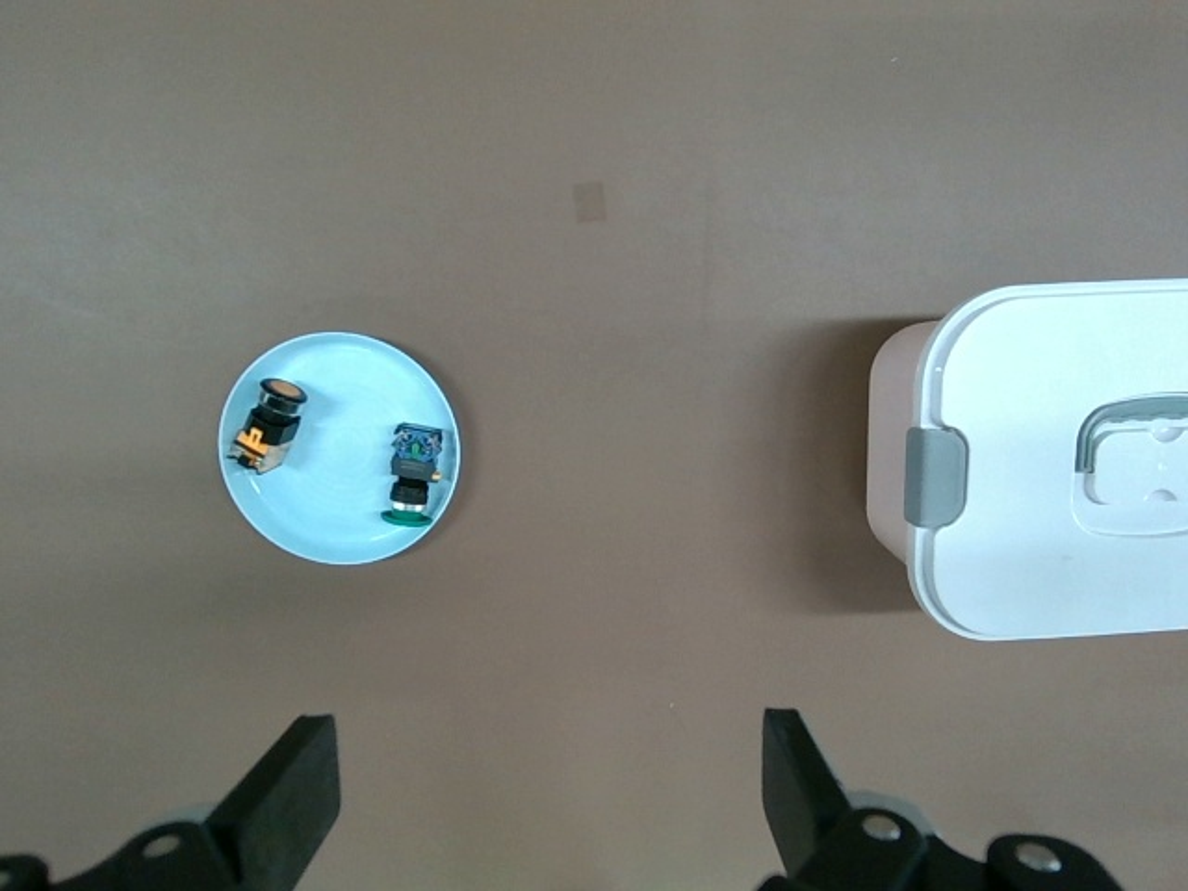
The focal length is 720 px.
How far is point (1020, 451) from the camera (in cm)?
46.2
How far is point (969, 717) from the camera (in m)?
0.661
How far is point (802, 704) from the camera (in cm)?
64.6
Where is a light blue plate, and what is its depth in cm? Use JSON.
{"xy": [320, 505], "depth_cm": 58.4}
